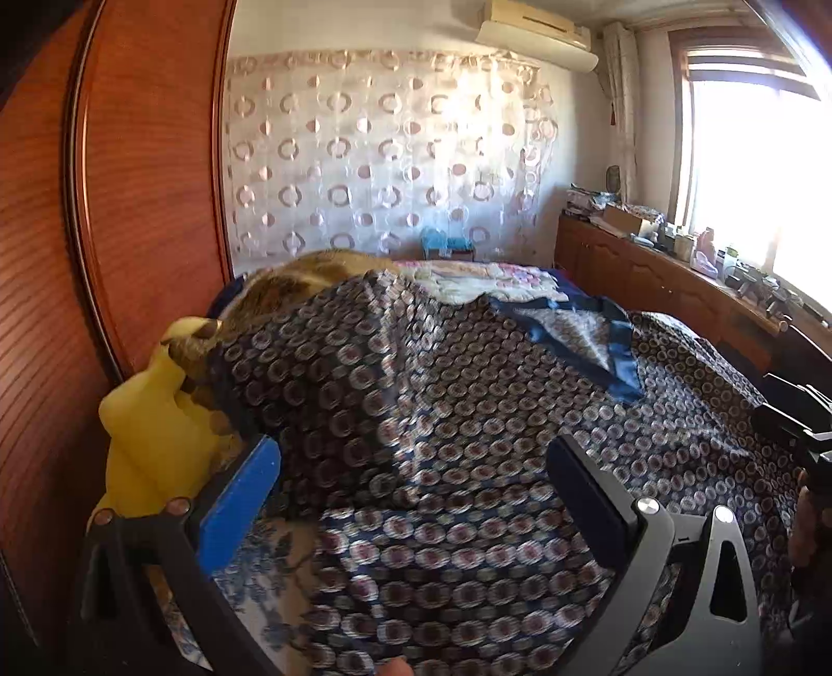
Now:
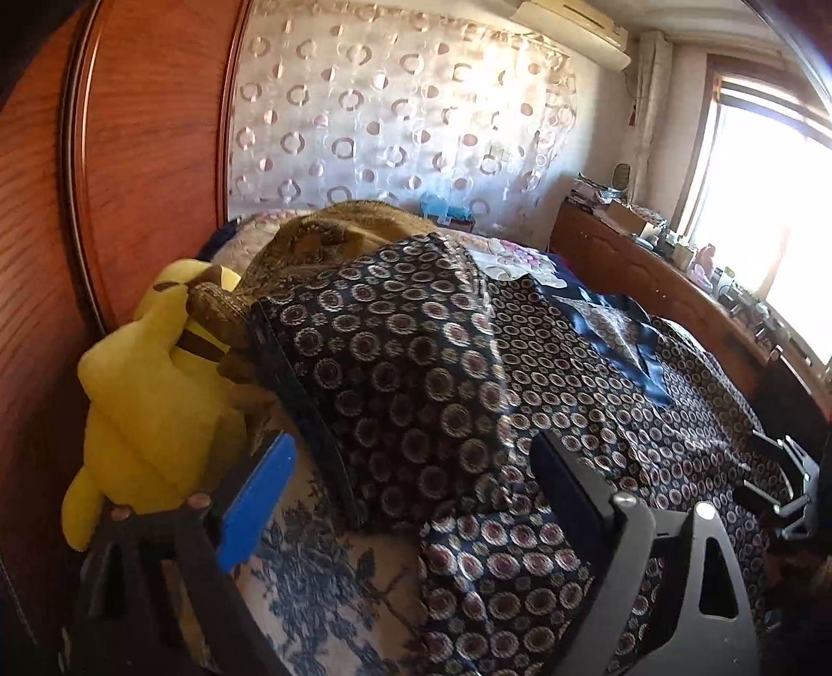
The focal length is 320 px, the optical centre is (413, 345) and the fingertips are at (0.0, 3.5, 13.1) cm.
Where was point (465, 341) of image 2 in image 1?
[356, 359]
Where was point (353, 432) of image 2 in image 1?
[278, 438]
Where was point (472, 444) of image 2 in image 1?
[355, 443]
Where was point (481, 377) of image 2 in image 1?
[365, 388]
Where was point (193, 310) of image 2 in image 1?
[174, 357]
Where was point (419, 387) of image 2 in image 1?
[316, 398]
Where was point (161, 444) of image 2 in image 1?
[167, 471]
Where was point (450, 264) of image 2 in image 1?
[369, 297]
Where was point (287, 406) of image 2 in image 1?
[232, 423]
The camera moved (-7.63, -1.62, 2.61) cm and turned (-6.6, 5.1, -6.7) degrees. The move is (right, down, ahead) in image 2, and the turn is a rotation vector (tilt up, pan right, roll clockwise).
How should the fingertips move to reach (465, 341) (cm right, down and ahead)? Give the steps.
Match in image 1: (356, 359)
Lens distortion: small
Without the rotation = (356, 359) rotated by (6.6, -5.1, 6.7) degrees = (327, 313)
Shift in x = 327 - 465 = -138 px
Pixels from centre = 327 - 413 = -86 px
Depth = (focal length × move right - pixels from centre × move ahead) / shift = (320 × (-7.63) - (-86) × 2.61) / (-138) = (-2441.6 - (-224.46)) / (-138) = -2217.14 / (-138) = 16.1 cm
Right of the camera = (x - centre x) × depth / focal length = (465 - 413) × 16.1 / 320 = 2.6 cm
Down from the camera = (y - centre y) × depth / focal length = (341 - 345) × 16.1 / 320 = -0.2 cm
Offset = (right, down, depth) - fingertips = (2.6, -0.2, 16.1) - (0.0, 3.5, 13.1) = (2.6, -3.7, 3.0) cm
Between the fingers? no
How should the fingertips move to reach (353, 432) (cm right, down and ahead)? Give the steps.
Match in image 1: (278, 438)
Lens distortion: too large to triangulate
Estimated depth ≈ 14.5 cm
Right of the camera ≈ -2.8 cm
Down from the camera ≈ 4.1 cm
Offset = (right, down, depth) - fingertips = (-2.8, 4.1, 14.5) - (0.0, 3.5, 13.1) = (-2.8, 0.6, 1.4) cm
Between the fingers? maybe
